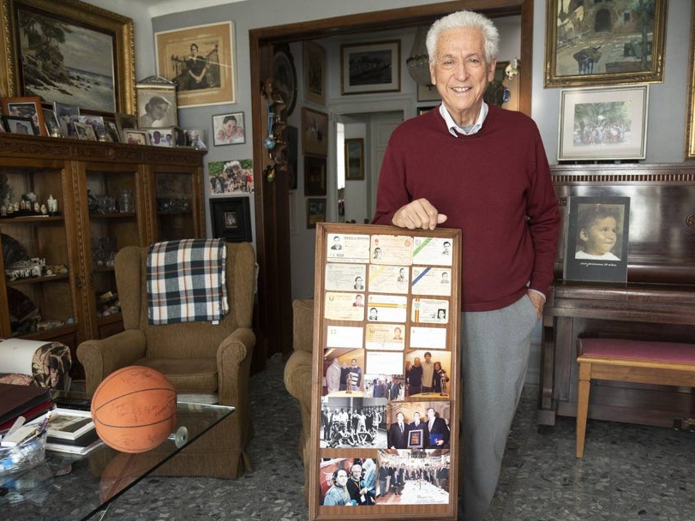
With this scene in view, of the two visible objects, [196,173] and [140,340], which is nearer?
[140,340]

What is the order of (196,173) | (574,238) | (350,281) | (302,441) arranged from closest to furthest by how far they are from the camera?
(350,281) < (302,441) < (574,238) < (196,173)

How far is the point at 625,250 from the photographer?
8.91 ft

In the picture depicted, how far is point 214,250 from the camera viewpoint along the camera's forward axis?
9.61 feet

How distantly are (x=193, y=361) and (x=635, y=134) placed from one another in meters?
2.71

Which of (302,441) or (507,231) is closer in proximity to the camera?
(507,231)

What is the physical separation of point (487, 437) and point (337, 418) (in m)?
0.48

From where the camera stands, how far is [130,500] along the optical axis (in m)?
2.28

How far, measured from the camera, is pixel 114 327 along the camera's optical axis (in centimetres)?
356

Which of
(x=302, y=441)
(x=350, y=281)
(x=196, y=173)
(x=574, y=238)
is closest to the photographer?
(x=350, y=281)

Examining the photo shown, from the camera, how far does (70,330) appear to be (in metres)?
3.23

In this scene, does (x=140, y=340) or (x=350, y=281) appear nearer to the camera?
(x=350, y=281)

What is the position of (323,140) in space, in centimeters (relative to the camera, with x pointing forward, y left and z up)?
(518, 23, 118)

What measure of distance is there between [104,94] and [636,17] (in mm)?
3490

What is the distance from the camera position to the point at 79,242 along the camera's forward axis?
3.26m

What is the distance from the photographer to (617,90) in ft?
9.68

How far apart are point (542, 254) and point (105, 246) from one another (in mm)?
2923

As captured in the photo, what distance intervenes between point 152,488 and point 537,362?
2.34m

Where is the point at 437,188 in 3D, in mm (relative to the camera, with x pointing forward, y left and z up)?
(1522, -260, 209)

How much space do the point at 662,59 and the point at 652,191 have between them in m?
0.76

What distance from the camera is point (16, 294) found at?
118 inches

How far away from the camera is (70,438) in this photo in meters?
1.58

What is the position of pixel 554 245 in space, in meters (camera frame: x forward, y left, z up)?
(1.68, -0.66, 0.05)
